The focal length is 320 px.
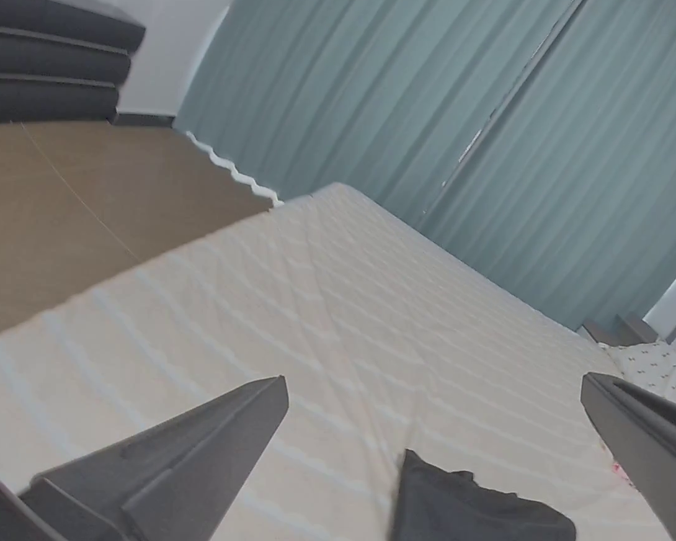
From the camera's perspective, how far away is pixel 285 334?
543 millimetres

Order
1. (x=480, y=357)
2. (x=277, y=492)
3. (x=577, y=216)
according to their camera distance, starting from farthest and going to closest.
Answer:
(x=577, y=216) > (x=480, y=357) > (x=277, y=492)

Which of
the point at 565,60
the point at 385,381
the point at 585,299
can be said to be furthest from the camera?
the point at 585,299

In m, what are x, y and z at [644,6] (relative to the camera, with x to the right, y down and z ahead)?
(1.610, -1.471, 0.867)

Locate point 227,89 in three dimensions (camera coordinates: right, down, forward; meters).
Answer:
(-0.729, -1.062, 1.806)

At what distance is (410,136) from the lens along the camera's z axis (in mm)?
1598

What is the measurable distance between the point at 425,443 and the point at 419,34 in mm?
1777

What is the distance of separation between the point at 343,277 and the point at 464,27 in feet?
4.886

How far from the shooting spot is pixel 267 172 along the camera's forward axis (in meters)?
1.930

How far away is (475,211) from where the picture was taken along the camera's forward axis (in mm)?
1624

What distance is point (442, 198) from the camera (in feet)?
5.427

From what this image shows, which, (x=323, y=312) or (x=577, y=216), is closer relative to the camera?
(x=323, y=312)

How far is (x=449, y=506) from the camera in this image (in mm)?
359

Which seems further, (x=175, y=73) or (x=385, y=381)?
(x=175, y=73)

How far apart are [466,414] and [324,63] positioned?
1775 millimetres

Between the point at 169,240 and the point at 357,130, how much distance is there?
1.085 meters

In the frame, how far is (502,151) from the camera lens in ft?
4.799

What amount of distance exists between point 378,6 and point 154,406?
6.228 ft

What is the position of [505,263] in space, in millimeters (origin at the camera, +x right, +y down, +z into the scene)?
(946, -20, 1682)

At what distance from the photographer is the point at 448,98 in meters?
1.458

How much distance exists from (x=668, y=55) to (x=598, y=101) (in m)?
0.606

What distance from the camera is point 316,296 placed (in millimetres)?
658

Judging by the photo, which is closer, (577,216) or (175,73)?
(577,216)
